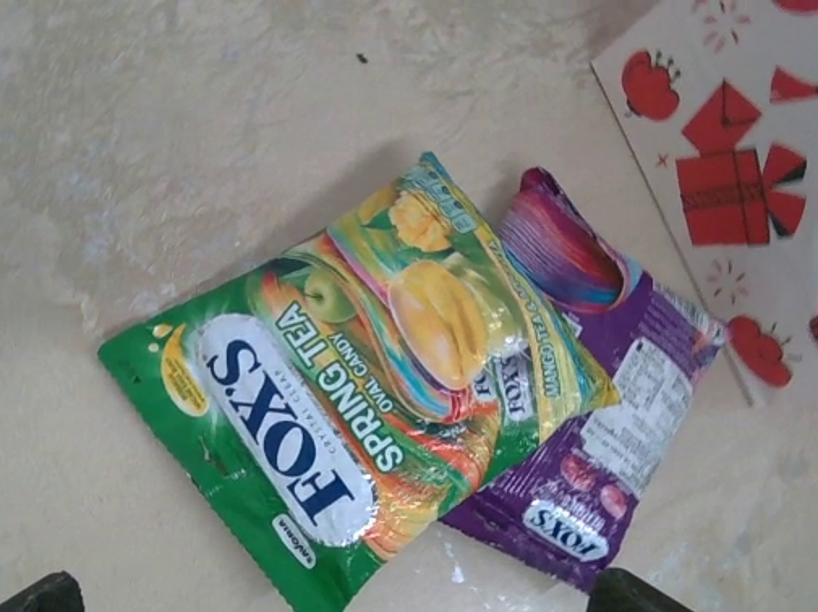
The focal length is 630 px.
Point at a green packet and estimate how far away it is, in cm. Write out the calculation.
Position in the image: (353, 384)
Edges: (204, 496), (505, 259)
Apparent span = √((505 - 204)² + (496 - 259)²) = 383 px
True span ≈ 15.0 cm
Distance = focal length × true span / apparent span = 630 × 15.0 / 383 = 24.7 cm
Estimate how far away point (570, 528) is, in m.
0.27
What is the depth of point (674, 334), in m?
0.29
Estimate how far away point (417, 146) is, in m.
0.30
